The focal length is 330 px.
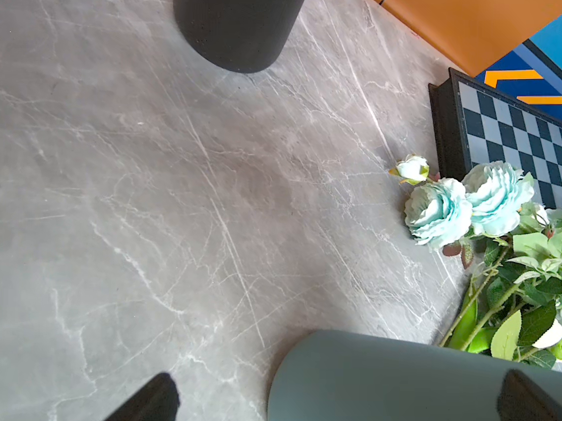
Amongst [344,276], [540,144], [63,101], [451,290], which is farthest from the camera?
[540,144]

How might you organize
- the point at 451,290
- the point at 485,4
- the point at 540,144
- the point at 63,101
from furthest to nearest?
the point at 540,144
the point at 485,4
the point at 451,290
the point at 63,101

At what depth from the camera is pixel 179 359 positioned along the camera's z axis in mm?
250

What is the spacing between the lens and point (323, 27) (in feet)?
1.243

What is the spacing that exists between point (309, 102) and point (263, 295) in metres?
0.187

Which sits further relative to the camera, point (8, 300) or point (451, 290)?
point (451, 290)

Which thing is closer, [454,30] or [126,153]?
[126,153]

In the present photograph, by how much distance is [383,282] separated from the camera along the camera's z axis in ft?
1.066

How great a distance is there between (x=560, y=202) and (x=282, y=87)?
43.0 centimetres

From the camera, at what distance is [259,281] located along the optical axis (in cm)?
28.1

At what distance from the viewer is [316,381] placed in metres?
0.213

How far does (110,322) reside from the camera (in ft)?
0.796

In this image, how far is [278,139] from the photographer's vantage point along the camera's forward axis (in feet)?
1.053

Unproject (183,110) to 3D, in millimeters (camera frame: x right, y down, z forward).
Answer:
(-78, -78, 295)

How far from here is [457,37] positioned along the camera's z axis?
0.463 metres

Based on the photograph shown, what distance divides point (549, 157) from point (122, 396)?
0.579 meters

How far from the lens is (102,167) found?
10.39 inches

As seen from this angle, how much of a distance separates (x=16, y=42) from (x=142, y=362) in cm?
22.3

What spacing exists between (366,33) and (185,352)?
0.381m

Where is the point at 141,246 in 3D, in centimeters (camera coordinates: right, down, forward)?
(-9.5, 2.3, 25.9)

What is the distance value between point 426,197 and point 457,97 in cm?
15.3

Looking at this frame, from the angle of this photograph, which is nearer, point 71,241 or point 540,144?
point 71,241

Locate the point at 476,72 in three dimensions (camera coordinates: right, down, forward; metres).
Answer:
(0.326, -0.216, 0.500)
